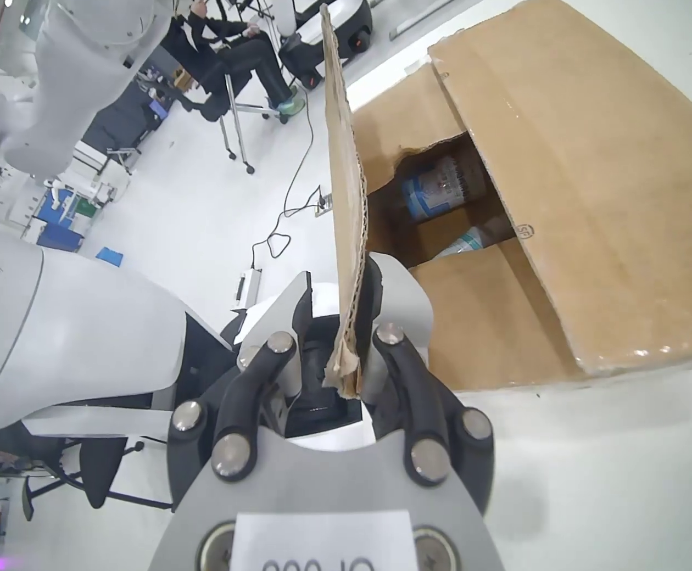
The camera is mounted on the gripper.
Now determine: the can at x=444, y=186 or the spot at x=369, y=261, which is farther from the camera?
A. the spot at x=369, y=261
B. the can at x=444, y=186
B.
The can at x=444, y=186 and the pale packet at x=473, y=238: distance?
A. 3.6cm
B. 6.9cm
B.
Can you see whether the spot at x=105, y=416 or the spot at x=227, y=231 is farther from the camera?
A. the spot at x=227, y=231
B. the spot at x=105, y=416
A.
Is the pale packet at x=473, y=238 more distant from the camera than 10cm?
A. Yes
B. No
A.
Depth comparison between the spot at x=486, y=430 and the spot at x=445, y=357: which is farther?
A. the spot at x=486, y=430
B. the spot at x=445, y=357
B.
Give me the depth of the spot at x=548, y=107.
A. 5.6cm
B. 3.3cm
C. 16.3cm
D. 9.5cm
C.
I want to know how far the spot at x=285, y=559 is from the camera.
A. 4.5cm
B. 10.8cm
C. 6.9cm
D. 2.9cm
A.
